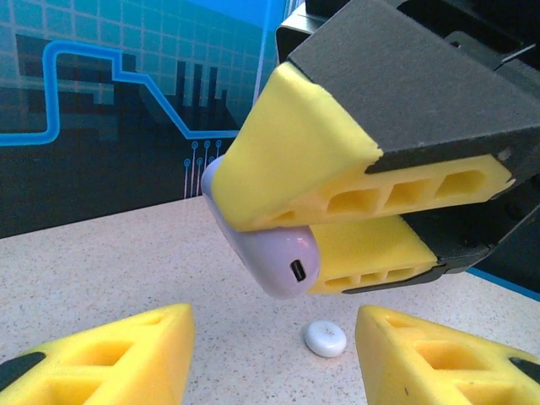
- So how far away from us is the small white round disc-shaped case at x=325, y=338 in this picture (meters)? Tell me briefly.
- Somewhere near 0.380 metres.
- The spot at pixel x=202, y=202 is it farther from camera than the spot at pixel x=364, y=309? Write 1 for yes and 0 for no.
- 1
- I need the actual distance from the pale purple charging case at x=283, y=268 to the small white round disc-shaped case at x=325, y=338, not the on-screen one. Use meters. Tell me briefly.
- Around 0.332 metres, point to point.
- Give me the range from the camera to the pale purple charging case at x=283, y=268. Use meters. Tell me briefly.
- Roughly 0.086 metres from the viewpoint.
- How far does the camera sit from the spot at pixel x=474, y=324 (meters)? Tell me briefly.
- Around 0.483 metres.
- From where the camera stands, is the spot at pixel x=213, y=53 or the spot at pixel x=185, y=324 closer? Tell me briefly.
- The spot at pixel x=185, y=324 is nearer the lens.
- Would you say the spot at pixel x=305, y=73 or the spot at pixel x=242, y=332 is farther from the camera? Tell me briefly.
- Farther: the spot at pixel x=242, y=332
